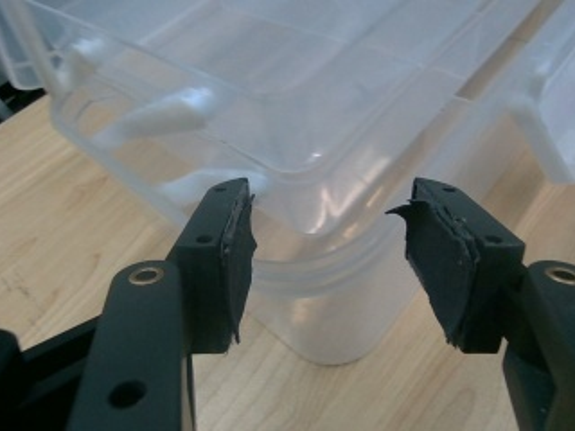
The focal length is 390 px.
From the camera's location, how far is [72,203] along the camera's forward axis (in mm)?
306

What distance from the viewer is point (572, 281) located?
0.227ft

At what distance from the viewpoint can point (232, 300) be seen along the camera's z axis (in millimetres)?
84

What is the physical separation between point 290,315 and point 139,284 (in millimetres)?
147

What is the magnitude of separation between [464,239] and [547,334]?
2.5 cm

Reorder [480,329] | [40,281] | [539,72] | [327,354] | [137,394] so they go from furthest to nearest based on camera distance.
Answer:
[40,281], [327,354], [539,72], [480,329], [137,394]

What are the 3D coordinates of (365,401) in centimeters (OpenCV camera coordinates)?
(3.6, 8.6, 17.9)

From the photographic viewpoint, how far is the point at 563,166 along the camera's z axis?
0.578 feet

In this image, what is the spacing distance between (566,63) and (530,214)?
0.276ft

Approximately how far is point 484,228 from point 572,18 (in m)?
0.150

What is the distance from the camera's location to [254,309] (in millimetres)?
217

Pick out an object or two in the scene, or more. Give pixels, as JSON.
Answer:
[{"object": "box", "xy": [317, 297]}]

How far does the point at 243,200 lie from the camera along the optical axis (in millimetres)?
103

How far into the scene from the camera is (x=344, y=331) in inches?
7.86

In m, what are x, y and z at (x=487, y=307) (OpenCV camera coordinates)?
(0.041, 0.019, 0.078)

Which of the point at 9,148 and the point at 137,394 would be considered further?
the point at 9,148

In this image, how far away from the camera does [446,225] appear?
8.8cm

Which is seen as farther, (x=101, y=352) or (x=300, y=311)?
(x=300, y=311)
